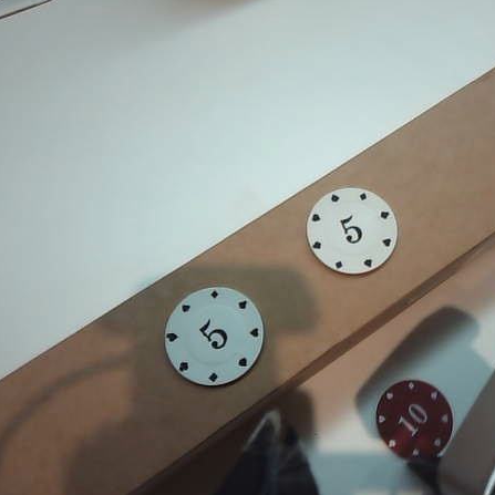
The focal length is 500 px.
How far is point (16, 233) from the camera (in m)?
0.280
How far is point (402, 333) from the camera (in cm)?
27.0
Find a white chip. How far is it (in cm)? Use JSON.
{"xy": [215, 332], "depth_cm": 19.9}
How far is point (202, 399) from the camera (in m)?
0.194
